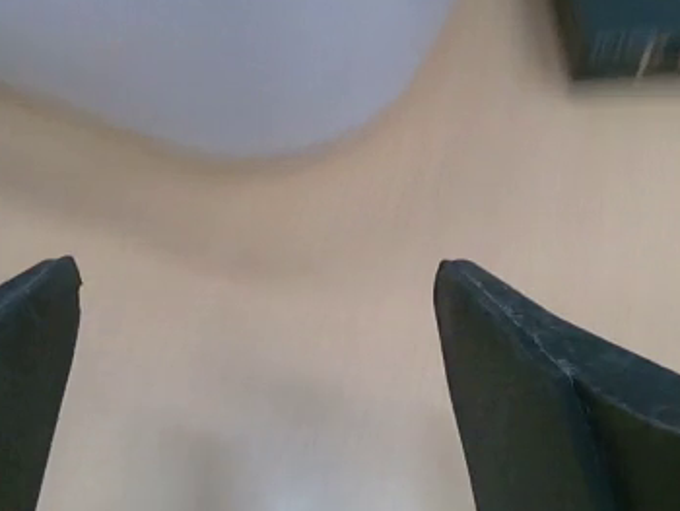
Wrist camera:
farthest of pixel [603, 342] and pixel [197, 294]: pixel [197, 294]
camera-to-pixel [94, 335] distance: 8.8 inches
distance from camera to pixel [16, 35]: 8.8 inches
